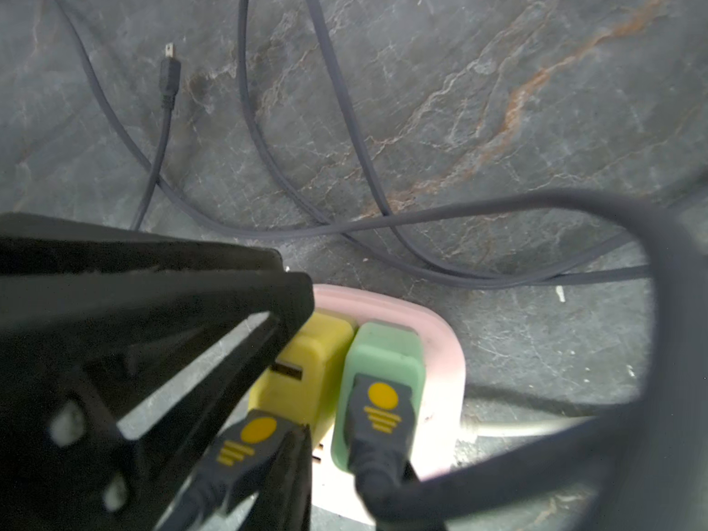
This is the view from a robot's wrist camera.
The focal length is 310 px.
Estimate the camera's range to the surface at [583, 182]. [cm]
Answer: 15.5
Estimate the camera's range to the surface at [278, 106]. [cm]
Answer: 18.1
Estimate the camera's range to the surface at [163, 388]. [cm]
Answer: 19.6
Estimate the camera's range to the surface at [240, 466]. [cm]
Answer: 7.6
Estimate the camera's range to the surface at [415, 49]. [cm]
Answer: 16.7
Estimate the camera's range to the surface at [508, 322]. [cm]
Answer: 16.1
